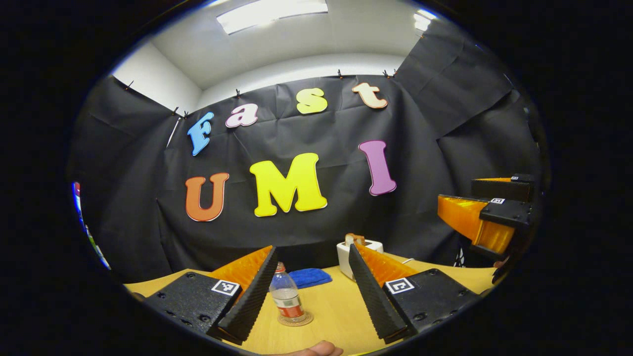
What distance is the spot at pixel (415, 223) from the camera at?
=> 630 mm
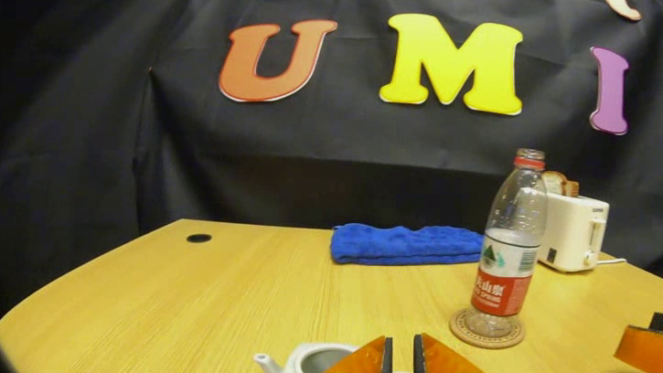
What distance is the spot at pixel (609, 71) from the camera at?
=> 482 mm
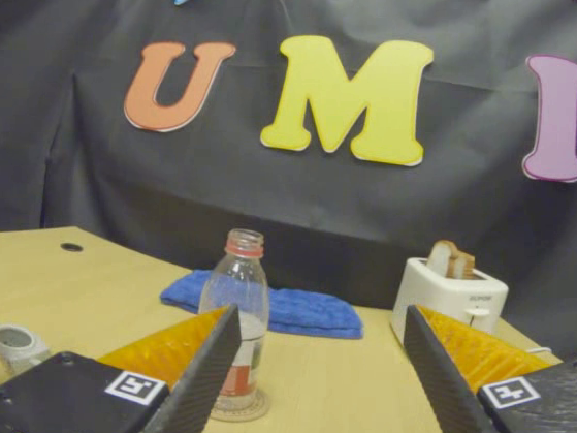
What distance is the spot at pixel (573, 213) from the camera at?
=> 519 mm
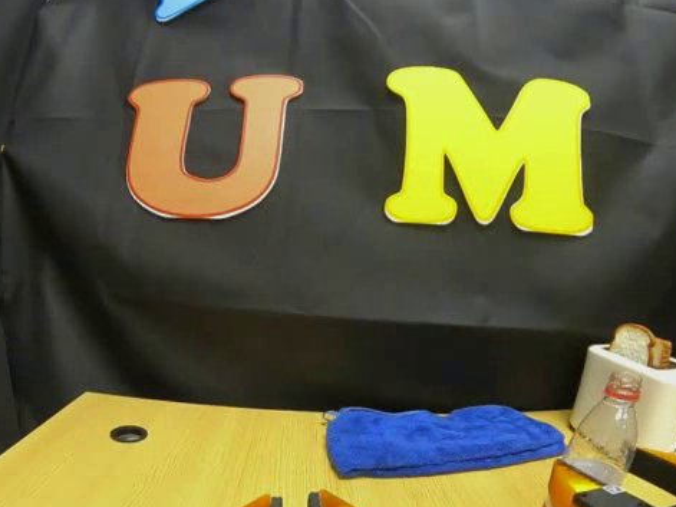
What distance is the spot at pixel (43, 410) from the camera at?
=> 681 mm
